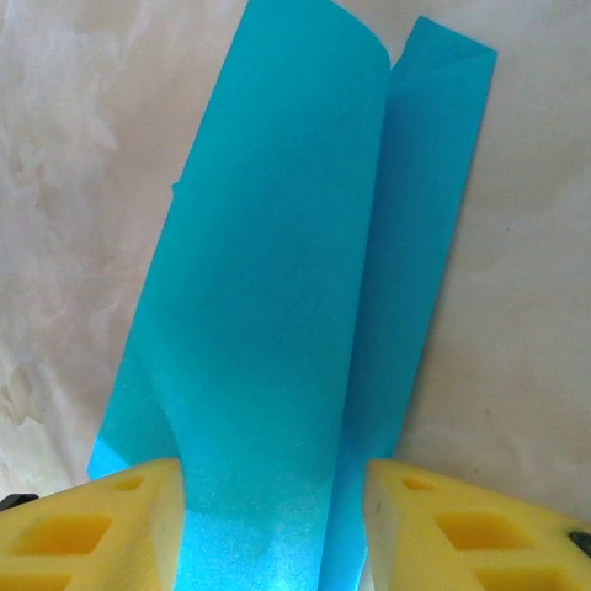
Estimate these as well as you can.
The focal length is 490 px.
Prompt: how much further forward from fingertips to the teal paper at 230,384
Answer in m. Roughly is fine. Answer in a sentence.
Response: In the gripper's forward direction, the gap from the tips to the teal paper at 230,384 measures 0.01m.

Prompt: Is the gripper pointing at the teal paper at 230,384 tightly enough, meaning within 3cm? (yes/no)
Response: Yes

